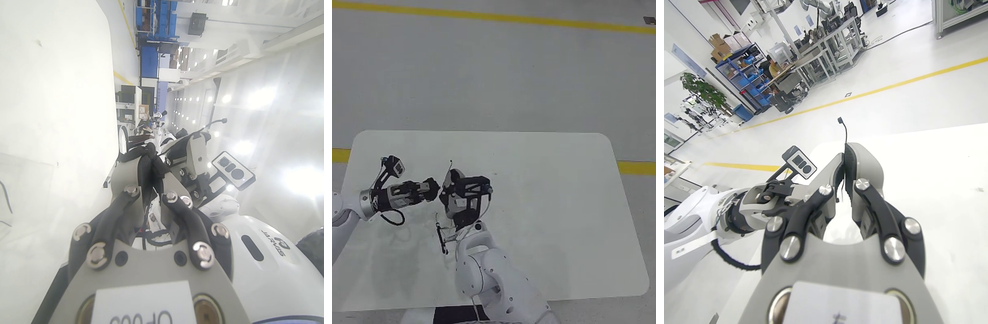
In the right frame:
How far does the camera sit from the spot at pixel [707, 69]? Report lengths in m.
4.27
What distance is the spot at pixel [859, 57] from the camera at? Report lengths in m.
3.31
What depth would a depth sensor at the camera report for the spot at pixel [761, 118]? Report lengths in m.
4.51
